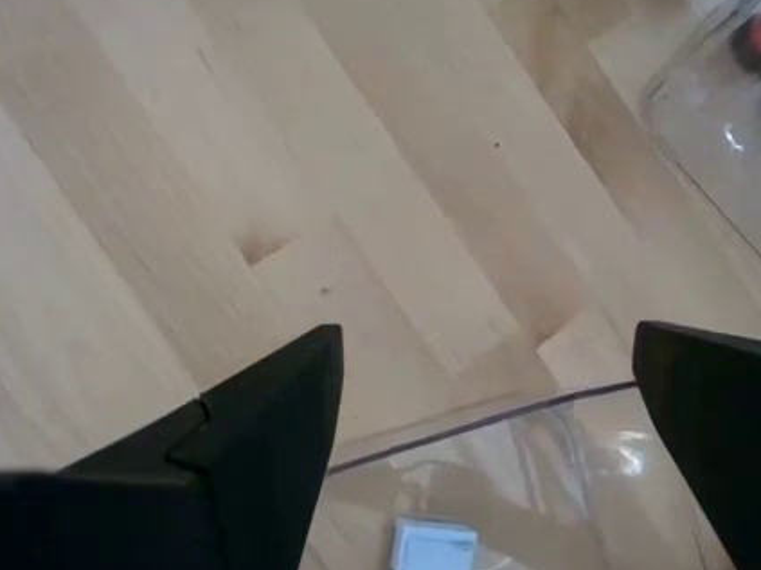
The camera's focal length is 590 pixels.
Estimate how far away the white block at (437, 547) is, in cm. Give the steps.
Real span ≈ 3.6 cm
Edges: (393, 547), (475, 547)
Apparent span = 475 - 393 = 82 px
Distance = focal length × real span / apparent span = 590 × 3.6 / 82 = 25.9 cm
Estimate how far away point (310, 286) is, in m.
0.276
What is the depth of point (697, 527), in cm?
31.6
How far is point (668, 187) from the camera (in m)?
0.354
